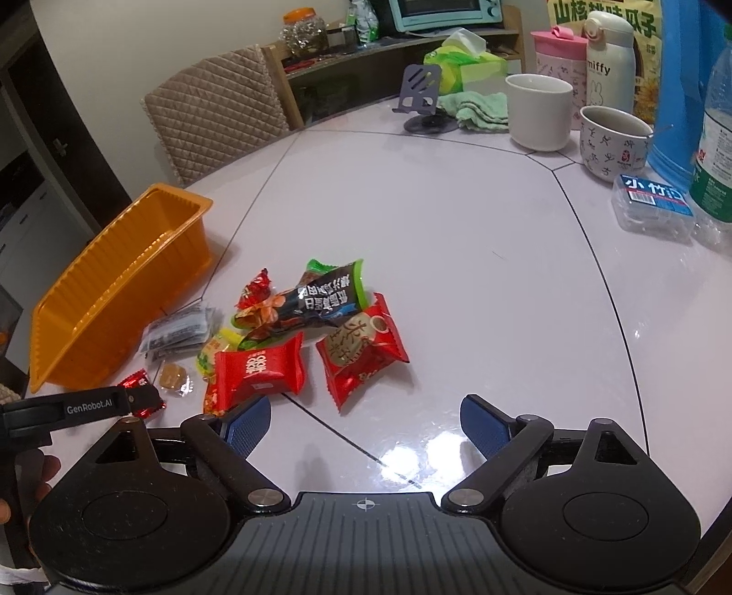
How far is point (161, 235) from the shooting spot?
426 millimetres

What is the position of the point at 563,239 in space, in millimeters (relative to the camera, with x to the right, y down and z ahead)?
(171, -67, 256)

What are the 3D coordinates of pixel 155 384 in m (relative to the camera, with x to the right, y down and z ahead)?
(-0.192, 0.063, 0.264)

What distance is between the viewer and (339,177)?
39.7 cm

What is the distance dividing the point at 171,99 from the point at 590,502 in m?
1.259

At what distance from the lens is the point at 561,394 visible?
183 mm

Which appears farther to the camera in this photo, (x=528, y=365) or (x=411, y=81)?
(x=411, y=81)

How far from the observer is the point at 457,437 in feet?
0.609

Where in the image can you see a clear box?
(651, 206)

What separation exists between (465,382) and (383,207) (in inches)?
8.09

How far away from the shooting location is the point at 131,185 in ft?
3.717

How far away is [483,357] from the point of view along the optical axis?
0.212 meters

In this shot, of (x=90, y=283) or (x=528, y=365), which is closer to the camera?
(x=528, y=365)

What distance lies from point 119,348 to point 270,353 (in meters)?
0.212

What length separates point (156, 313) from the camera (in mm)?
319

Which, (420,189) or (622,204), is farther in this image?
(420,189)

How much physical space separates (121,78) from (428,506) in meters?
1.506

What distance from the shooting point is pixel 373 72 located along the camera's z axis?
1.168 meters
